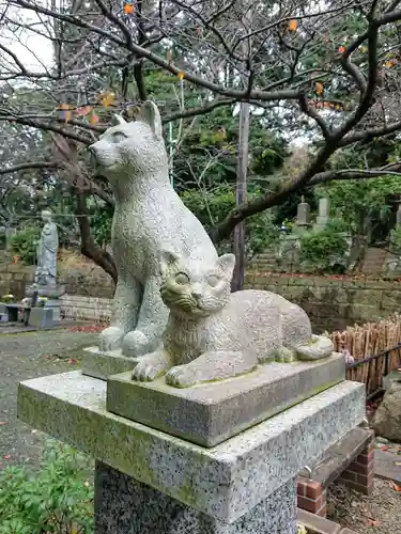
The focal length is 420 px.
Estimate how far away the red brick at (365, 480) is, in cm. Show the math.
Edges: (357, 479), (374, 479)
Real span ≈ 15.3 cm
Span in pixels = 374 - 357 = 17 px
Distance = focal length * real span / span in pixels = 420 * 15.3 / 17 = 378.0 cm
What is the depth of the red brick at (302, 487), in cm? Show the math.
Edges: (302, 478), (301, 495)
Real span ≈ 12.5 cm
Span in pixels = sqrt((302 - 301)^2 + (495 - 478)^2) = 17 px
Distance = focal length * real span / span in pixels = 420 * 12.5 / 17 = 308.8 cm
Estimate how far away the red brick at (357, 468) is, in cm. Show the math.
Edges: (348, 467), (369, 472)
Real span ≈ 19.7 cm
Span in pixels = sqrt((369 - 348)^2 + (472 - 467)^2) = 22 px
Distance = focal length * real span / span in pixels = 420 * 19.7 / 22 = 376.1 cm
